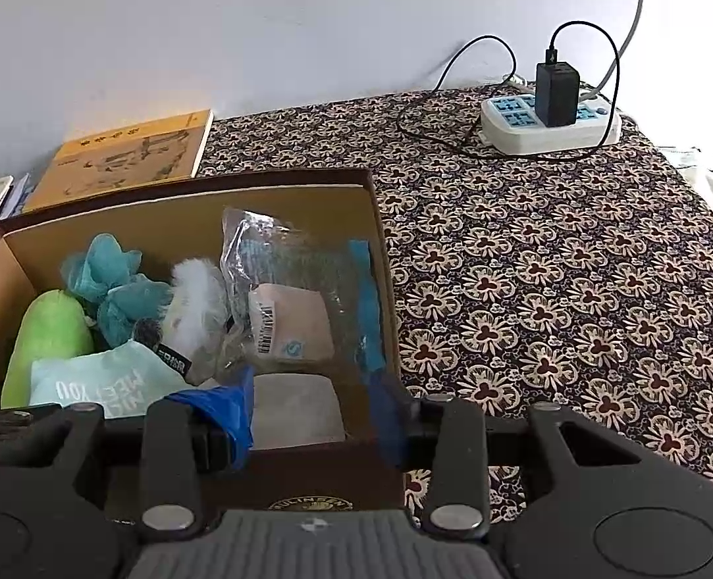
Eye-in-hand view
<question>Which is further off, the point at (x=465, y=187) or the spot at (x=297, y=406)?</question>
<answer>the point at (x=465, y=187)</answer>
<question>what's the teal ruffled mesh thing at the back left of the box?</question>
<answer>It looks like a mesh bath pouf.</answer>
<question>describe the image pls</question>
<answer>A gripper is positioned over an open cardboard box of soft items and plastic packaging on a flower-patterned tablecloth, with a book and a plugged-in power strip toward the back.</answer>
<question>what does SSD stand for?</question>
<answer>Solid-state drive</answer>
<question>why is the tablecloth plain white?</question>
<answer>It isn't, it's dark with a floral pattern.</answer>
